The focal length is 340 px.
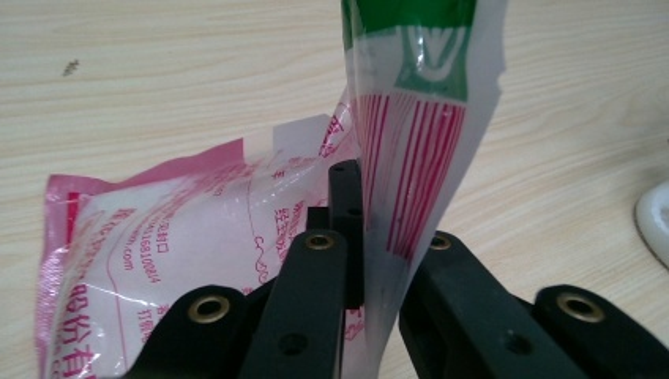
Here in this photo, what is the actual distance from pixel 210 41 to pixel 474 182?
0.21 metres

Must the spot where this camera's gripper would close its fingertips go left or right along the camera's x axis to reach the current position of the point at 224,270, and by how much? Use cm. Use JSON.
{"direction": "left", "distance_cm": 6.2}

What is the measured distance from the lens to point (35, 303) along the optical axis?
14.2cm

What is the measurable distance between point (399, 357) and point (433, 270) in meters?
0.11

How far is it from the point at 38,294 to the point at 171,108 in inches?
4.61

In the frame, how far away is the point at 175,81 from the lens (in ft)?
0.72

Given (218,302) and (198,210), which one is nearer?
(218,302)

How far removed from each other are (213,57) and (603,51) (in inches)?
14.99

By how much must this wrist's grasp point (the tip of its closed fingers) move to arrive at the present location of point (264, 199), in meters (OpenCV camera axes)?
(-0.047, 0.003, 0.072)

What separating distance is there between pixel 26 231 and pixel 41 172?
33mm

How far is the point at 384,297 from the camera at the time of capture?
0.242ft

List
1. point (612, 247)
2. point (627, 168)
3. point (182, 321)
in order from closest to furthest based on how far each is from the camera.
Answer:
point (182, 321) → point (612, 247) → point (627, 168)

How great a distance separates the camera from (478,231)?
0.660 feet

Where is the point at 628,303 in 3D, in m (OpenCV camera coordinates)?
(0.167, 0.065, 0.193)

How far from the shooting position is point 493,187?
0.22m

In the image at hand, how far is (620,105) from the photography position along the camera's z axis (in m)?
0.30

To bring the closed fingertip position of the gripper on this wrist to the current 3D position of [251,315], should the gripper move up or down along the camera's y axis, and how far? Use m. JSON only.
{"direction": "down", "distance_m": 0.021}

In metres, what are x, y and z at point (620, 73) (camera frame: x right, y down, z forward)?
(0.279, -0.113, 0.331)

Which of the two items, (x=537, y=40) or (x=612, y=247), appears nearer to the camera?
(x=612, y=247)

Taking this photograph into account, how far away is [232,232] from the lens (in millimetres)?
173

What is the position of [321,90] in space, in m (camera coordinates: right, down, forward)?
(-0.009, -0.069, 0.240)

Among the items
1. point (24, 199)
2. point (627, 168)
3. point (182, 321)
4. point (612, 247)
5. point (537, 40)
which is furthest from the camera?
point (537, 40)

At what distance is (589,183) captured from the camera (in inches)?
9.42

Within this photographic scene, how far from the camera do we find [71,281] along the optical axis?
0.471 feet

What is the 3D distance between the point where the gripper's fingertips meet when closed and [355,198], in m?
0.02

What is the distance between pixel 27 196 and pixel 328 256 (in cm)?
17.5
